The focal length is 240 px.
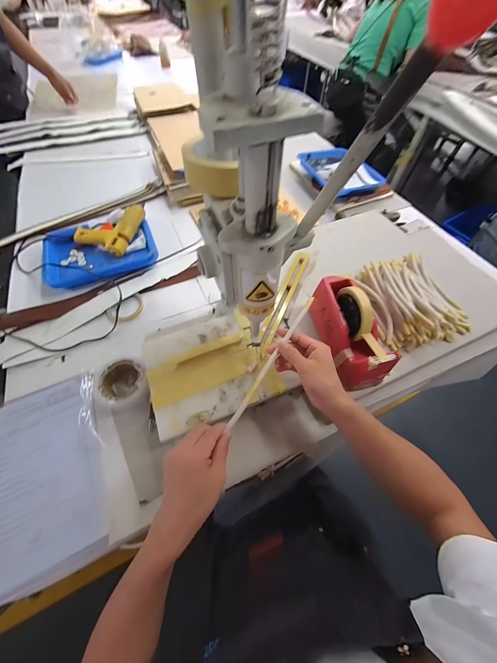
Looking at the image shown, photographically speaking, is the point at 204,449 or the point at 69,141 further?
the point at 69,141

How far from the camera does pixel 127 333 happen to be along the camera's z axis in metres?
0.553

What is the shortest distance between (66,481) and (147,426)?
0.152 m

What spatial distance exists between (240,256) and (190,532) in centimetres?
32.5

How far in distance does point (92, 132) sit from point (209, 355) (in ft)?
4.013

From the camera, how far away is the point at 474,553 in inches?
10.20

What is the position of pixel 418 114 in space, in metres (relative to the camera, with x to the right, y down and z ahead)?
(1.045, -1.332, 1.454)

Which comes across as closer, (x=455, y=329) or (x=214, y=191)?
(x=214, y=191)

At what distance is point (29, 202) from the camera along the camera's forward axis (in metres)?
0.780

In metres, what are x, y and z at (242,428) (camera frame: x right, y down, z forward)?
(-0.011, 0.187, 0.454)

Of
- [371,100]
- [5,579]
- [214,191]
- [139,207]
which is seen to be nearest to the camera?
[214,191]

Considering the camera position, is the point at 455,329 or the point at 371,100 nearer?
the point at 455,329

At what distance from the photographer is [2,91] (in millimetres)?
1013

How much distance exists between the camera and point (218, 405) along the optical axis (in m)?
0.422

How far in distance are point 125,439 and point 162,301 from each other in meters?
0.322

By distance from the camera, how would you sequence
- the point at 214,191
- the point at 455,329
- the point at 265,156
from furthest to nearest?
the point at 455,329, the point at 214,191, the point at 265,156

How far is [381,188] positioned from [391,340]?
626 millimetres

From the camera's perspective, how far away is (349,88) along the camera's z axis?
4.717 ft

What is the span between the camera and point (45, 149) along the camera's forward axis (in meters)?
0.943

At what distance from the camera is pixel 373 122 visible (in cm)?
18.0

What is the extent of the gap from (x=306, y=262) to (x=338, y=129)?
166.1cm

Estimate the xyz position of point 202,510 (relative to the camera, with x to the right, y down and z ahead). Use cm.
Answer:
(-5.5, 21.7, 28.6)

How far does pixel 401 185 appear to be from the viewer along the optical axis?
1725mm
